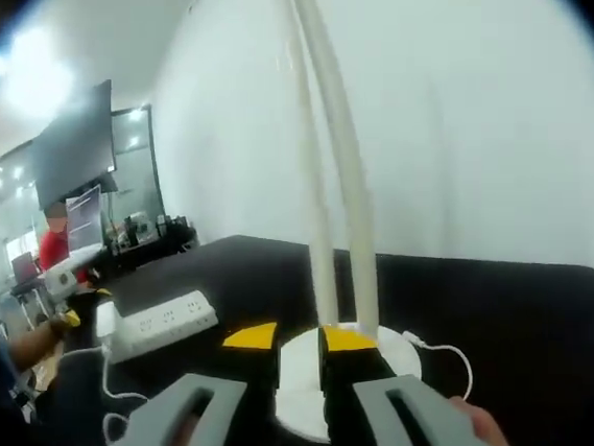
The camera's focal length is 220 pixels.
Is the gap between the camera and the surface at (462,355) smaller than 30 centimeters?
yes

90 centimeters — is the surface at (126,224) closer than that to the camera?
no

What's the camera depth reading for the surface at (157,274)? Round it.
approx. 57 centimeters

